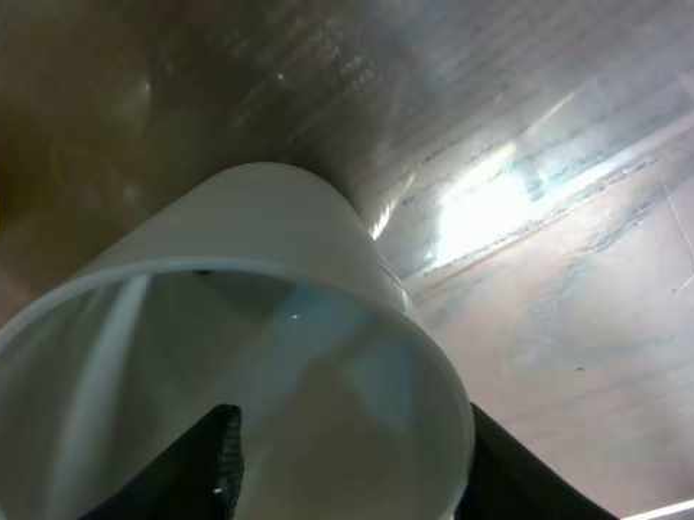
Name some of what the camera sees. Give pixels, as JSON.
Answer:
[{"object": "white cup", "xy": [243, 247]}]

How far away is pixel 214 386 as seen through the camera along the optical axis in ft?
0.417

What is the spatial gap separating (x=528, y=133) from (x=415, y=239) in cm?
4.4

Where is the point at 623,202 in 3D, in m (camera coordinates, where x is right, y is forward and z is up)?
(0.081, 0.139, 0.017)

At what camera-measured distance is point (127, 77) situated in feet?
0.402

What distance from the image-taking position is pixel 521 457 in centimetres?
7.0

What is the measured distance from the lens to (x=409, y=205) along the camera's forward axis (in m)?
0.141

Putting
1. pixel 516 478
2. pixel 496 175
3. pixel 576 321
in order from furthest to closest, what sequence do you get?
pixel 576 321 → pixel 496 175 → pixel 516 478

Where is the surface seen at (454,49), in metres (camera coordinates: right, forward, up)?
(0.027, 0.117, 0.052)

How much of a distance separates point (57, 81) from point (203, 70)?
0.135 ft

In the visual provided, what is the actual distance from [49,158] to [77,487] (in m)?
0.095

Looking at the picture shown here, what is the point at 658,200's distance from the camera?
0.451 feet

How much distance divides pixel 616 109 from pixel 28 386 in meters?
0.148

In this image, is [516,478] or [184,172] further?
[184,172]

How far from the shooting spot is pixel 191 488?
6.7 centimetres

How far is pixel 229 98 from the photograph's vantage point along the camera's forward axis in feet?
0.411

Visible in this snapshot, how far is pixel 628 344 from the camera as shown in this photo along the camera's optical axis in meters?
0.170

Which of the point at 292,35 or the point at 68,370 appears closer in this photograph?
the point at 68,370
